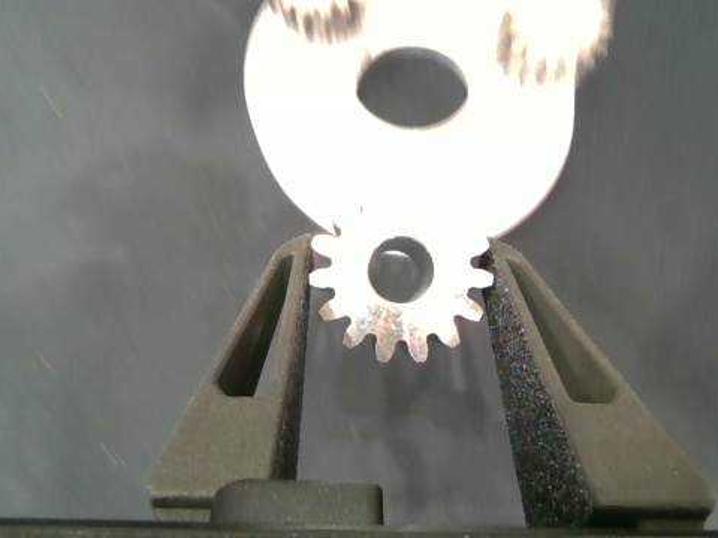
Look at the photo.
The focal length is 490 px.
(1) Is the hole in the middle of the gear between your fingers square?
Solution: No, the hole in that gear is round.
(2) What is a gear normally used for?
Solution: Transmitting rotation between machine parts
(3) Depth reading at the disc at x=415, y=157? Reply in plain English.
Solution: Maybe 8.2 in.
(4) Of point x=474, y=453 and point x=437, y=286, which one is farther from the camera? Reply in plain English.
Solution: The farther one is point x=474, y=453.
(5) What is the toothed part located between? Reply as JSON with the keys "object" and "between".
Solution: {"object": "gear", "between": "the two gripper fingers"}
